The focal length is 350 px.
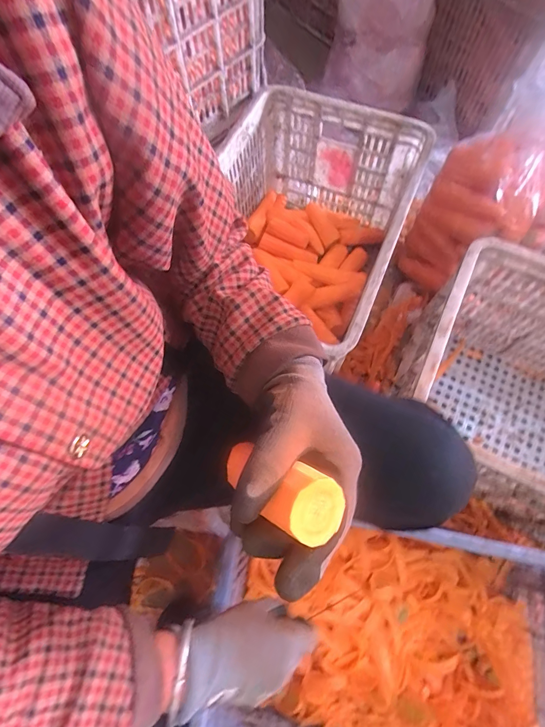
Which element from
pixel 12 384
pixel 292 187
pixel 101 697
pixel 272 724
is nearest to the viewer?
pixel 12 384

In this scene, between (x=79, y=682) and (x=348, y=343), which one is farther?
(x=348, y=343)

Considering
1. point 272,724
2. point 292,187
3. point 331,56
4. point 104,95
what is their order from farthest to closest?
1. point 331,56
2. point 292,187
3. point 272,724
4. point 104,95

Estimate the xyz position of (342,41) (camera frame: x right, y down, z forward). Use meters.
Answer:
(0.177, -0.818, 0.891)

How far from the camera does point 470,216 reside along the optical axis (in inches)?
24.87

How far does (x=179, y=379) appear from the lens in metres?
0.36

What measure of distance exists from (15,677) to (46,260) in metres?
0.28

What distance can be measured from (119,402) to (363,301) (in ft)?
1.20

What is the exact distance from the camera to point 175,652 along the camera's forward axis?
0.29 metres

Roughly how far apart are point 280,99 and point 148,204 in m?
0.67

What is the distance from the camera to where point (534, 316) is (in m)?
0.63

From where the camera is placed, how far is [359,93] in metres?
0.92

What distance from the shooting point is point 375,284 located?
0.51 meters

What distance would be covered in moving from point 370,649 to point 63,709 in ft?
1.52

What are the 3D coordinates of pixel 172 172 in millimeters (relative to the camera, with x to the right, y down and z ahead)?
(-59, -114, 208)

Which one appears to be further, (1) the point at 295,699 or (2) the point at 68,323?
(1) the point at 295,699

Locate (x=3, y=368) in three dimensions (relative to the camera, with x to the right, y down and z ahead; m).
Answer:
(-0.145, 0.003, 0.189)

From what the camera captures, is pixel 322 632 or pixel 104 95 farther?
pixel 322 632

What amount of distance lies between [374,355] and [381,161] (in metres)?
0.40

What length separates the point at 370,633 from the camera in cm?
54.7

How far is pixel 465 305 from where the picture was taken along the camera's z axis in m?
0.69

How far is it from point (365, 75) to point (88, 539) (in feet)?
3.71

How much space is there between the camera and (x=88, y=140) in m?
0.17
